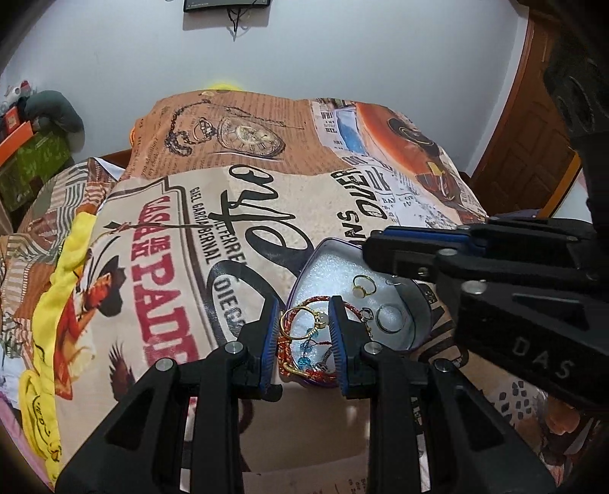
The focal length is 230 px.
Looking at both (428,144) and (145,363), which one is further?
(428,144)

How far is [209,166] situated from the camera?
0.294 m

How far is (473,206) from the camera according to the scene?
0.424 metres

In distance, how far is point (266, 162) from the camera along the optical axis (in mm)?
343

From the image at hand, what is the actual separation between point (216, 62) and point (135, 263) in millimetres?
1175

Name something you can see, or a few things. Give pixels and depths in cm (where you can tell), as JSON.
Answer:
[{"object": "pale stone", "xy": [362, 287], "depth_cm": 16.2}, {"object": "purple-rimmed tin box", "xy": [324, 243], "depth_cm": 16.6}, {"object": "yellow cloth", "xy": [50, 304]}, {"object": "wooden door", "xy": [533, 133]}, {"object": "bedspread", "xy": [267, 198], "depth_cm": 25.9}, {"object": "gold ring", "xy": [301, 323]}]

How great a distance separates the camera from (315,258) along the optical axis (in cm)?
16.2

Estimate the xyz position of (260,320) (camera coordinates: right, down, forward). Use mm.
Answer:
(-20, 34, 101)

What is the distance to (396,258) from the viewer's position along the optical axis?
9.8 centimetres

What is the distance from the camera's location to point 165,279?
6.14 inches

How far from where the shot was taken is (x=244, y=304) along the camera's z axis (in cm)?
16.3

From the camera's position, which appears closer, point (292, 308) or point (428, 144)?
point (292, 308)

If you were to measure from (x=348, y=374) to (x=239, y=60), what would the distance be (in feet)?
4.210

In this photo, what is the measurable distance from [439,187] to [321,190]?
1.101ft

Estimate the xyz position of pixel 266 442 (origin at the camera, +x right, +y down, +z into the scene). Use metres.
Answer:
(-0.024, 0.123, 0.106)

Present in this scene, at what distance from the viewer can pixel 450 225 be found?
271 mm

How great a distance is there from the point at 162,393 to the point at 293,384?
0.346 ft
